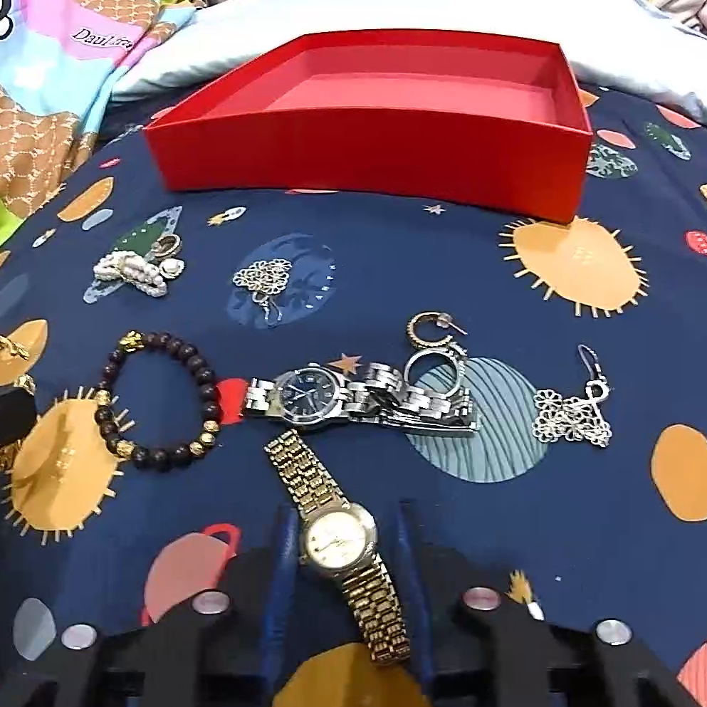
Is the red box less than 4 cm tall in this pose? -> no
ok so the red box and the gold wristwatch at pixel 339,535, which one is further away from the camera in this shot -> the red box
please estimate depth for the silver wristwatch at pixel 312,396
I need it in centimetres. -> 14.6 cm
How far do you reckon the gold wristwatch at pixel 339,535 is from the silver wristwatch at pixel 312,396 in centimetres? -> 5.1 cm
